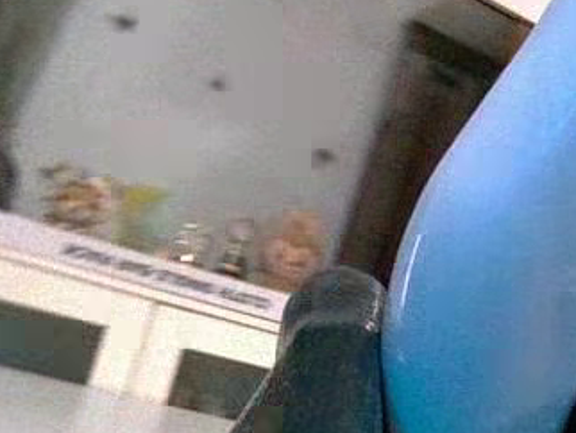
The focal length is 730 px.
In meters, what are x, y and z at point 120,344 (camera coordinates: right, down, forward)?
(-0.231, 0.182, 1.057)

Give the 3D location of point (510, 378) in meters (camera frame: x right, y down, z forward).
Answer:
(0.020, 0.015, 0.063)

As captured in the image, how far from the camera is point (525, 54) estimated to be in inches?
2.54

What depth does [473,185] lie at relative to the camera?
0.063 meters

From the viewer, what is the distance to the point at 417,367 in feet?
0.217

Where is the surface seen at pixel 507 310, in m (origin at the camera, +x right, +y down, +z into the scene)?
(0.019, 0.008, 0.061)

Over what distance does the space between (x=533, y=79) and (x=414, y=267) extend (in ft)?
0.066

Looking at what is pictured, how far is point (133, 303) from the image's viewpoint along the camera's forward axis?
106.8 centimetres

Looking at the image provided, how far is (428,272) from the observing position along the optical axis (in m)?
0.065

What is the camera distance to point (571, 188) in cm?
5.8

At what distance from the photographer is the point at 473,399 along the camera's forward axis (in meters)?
0.064

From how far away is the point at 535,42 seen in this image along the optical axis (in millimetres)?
64

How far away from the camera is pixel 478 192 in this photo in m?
0.062
